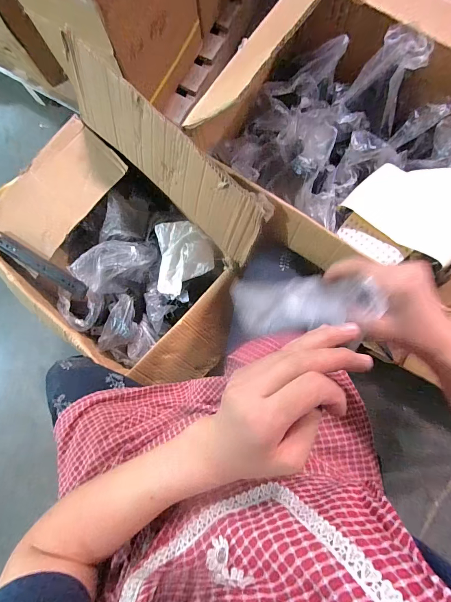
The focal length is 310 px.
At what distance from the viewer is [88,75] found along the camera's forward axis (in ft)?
1.857

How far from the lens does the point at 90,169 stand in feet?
2.228

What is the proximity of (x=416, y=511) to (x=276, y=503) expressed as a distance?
93.1 centimetres

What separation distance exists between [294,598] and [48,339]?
1.144 m

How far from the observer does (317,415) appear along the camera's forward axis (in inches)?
8.83

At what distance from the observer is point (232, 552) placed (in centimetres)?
24.0

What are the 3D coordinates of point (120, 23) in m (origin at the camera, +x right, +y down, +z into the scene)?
(-0.258, -0.674, 0.805)

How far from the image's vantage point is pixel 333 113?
0.599m

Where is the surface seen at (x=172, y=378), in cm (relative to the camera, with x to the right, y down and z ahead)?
(-11.9, 18.0, 68.2)

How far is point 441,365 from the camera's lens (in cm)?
30.0

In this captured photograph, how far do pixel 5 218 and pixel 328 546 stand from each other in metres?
0.800

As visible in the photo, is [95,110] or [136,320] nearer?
[95,110]

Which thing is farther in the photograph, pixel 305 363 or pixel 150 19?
pixel 150 19

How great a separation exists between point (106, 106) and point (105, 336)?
45.6cm

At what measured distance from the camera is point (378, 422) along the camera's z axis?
101.8cm

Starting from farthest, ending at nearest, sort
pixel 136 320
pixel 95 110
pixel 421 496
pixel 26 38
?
pixel 26 38 → pixel 421 496 → pixel 136 320 → pixel 95 110

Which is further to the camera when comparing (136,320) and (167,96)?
(167,96)

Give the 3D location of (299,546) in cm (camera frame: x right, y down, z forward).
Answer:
(5.4, 18.1, 21.3)

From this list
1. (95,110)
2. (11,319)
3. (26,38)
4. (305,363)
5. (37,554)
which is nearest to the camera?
(305,363)

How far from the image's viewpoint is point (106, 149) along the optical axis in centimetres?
67.3

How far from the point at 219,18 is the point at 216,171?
98.6 centimetres

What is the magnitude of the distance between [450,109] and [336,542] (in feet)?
2.286

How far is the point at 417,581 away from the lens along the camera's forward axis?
17.9 centimetres
